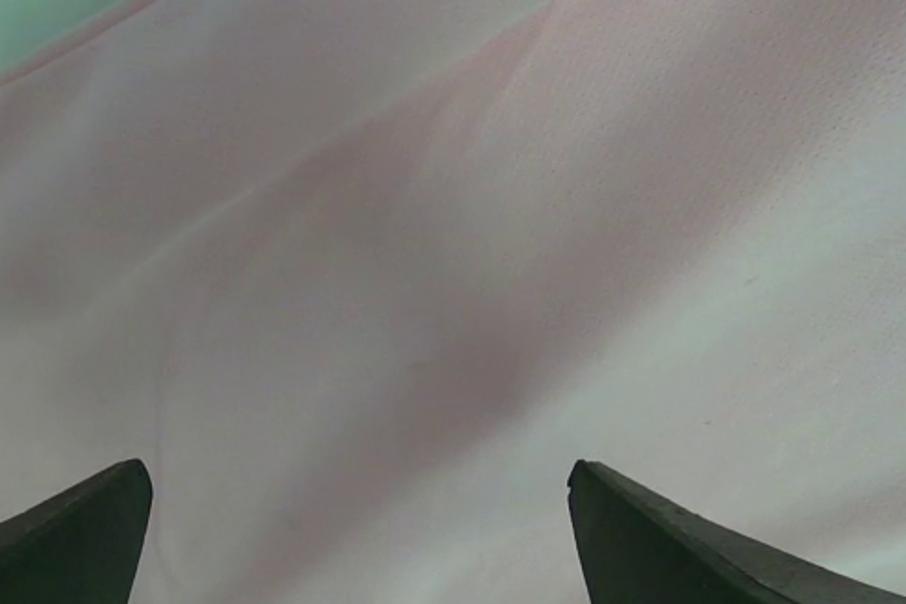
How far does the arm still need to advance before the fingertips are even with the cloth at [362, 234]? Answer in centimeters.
5.0 cm.

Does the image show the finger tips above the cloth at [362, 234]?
No.

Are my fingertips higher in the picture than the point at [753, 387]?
No.

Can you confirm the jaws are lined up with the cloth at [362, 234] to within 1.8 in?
Yes.

